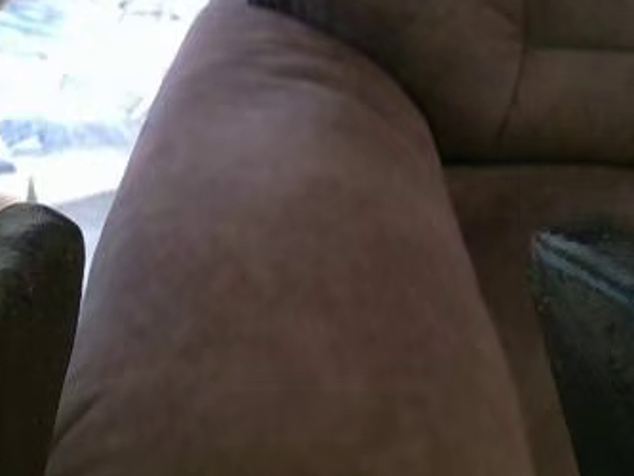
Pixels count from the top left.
So how far away from us is the point at x=436, y=248 in this picture?
Around 21.6 inches.
Find out if the point at x=440, y=383 is farther than 9 inches from the camera
(Y/N)
Y.
What's the depth of the point at x=174, y=309 in this frame?
Around 16.4 inches.
What is the Euclidean distance between the point at x=374, y=366 and the point at x=511, y=436?
Around 4.0 inches.
How far away from the viewer does the point at x=511, y=436 sit?
Around 18.0 inches.
Tell me the distance from the viewpoint to the point at x=374, y=366.
Around 16.3 inches.
